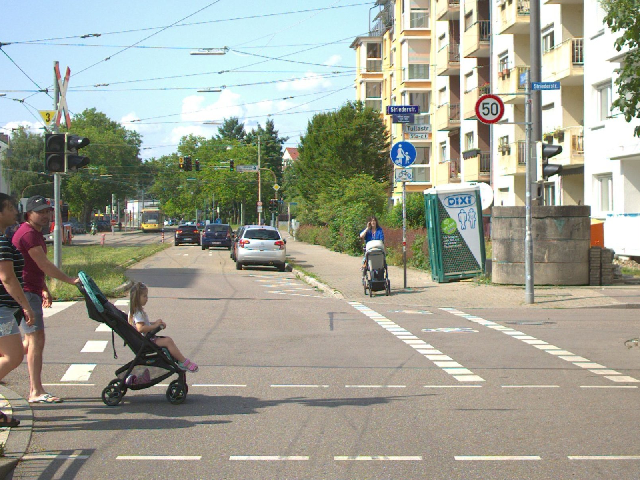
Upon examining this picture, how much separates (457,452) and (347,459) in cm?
76

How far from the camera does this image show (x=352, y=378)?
13256 millimetres

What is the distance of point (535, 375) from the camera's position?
13.4 m

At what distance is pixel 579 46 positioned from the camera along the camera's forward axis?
43.1 meters

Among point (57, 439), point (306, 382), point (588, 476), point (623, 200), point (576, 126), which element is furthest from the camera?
point (576, 126)

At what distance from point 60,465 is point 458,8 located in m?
59.7

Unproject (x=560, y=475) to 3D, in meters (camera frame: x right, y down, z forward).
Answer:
(1.41, 1.37, 8.04)

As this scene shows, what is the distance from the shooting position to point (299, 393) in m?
11.9

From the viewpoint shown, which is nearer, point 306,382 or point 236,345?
point 306,382

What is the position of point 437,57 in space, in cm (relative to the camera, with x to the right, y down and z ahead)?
(642, -997, 7507)

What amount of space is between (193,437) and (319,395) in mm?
2483

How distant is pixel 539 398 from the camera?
458 inches

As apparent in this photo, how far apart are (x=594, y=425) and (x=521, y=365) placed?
4.36 metres

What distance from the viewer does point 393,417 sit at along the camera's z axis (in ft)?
34.0

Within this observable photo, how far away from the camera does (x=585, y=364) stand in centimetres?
1473

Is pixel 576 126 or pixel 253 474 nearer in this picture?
pixel 253 474

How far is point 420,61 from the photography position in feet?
246

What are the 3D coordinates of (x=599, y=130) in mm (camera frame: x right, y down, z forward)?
(8700, -3399, 42731)

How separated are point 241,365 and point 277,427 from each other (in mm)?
4513

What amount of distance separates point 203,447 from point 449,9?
202 feet

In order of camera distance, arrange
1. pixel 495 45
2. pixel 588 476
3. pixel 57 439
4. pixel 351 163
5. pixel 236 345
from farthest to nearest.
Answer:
pixel 351 163
pixel 495 45
pixel 236 345
pixel 57 439
pixel 588 476

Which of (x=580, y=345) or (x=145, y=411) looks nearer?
(x=145, y=411)

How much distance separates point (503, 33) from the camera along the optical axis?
58.0 m
